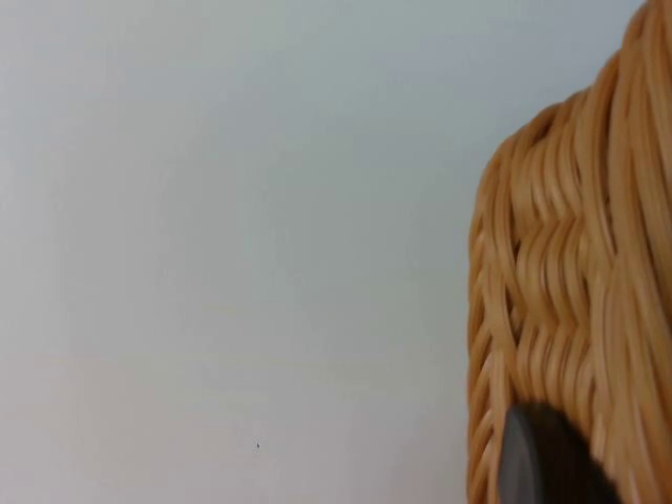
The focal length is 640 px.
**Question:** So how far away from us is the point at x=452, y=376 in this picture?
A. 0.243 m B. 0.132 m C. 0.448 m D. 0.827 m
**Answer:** A

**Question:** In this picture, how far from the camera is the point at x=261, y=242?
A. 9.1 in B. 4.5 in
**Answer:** A

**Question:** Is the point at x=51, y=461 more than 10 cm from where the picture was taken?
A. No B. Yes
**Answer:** B

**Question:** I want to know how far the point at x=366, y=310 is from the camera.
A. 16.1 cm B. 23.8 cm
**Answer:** B

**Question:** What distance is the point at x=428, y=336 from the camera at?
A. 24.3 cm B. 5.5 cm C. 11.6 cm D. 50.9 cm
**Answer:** A

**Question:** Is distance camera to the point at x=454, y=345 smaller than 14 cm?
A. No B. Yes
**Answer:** A

